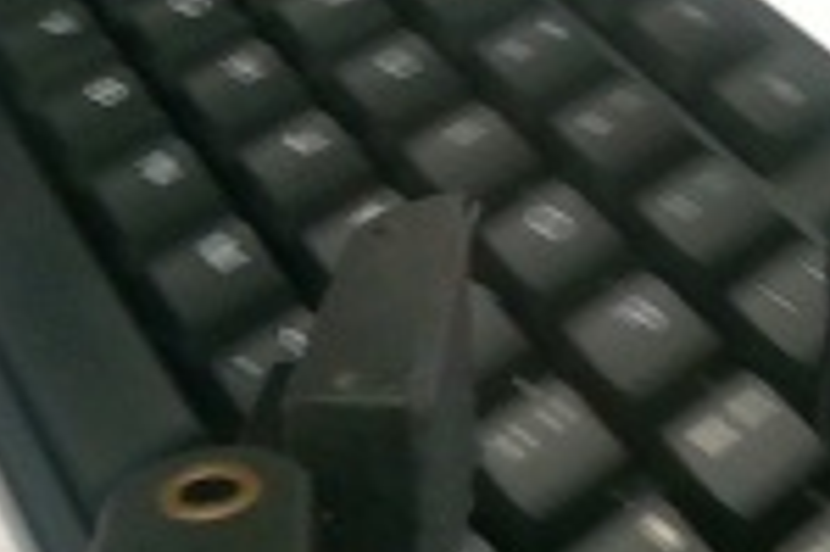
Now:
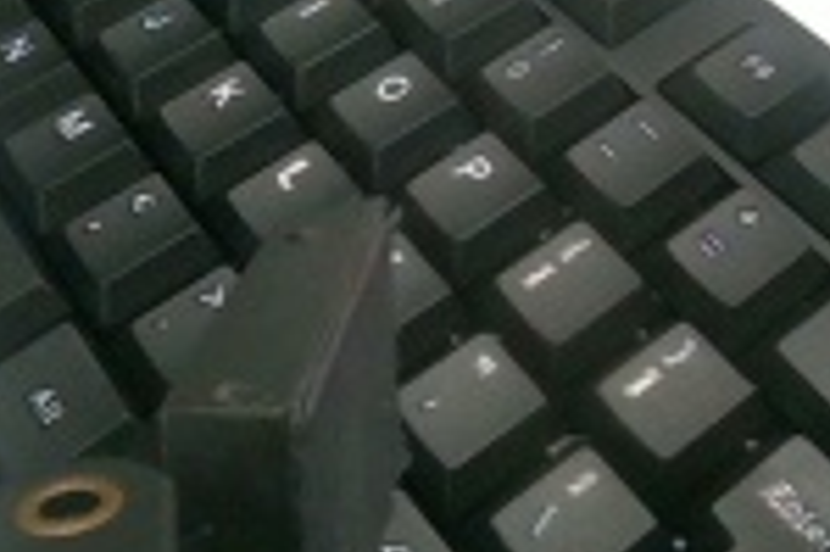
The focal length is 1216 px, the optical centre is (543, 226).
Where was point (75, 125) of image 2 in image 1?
[230, 258]
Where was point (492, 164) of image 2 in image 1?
[659, 309]
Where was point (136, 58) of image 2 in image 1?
[284, 183]
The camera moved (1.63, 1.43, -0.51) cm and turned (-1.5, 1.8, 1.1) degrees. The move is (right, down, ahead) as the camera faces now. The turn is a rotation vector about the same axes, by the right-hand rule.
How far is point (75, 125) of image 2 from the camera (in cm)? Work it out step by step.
In image 1: (230, 258)
Lens distortion: small
Without the rotation = (230, 258) rotated by (1.5, -1.8, -1.1) degrees = (189, 233)
Parallax in x = 189 - 75 = 114 px
Pixels from centre = 189 - 543 = -354 px
Depth = (focal length * move right - pixels from centre * move ahead) / parallax = (1216 * 1.63 - (-354) * (-0.51)) / 114 = (1982.08 - 180.54) / 114 = 1801.54 / 114 = 15.8 cm
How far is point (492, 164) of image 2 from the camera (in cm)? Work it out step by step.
In image 1: (659, 309)
Lens distortion: small
Without the rotation = (659, 309) rotated by (1.5, -1.8, -1.1) degrees = (622, 275)
Parallax in x = 622 - 492 = 130 px
Pixels from centre = 622 - 543 = 79 px
Depth = (focal length * move right - pixels from centre * move ahead) / parallax = (1216 * 1.63 - 79 * (-0.51)) / 130 = (1982.08 - (-40.29)) / 130 = 2022.37 / 130 = 15.6 cm
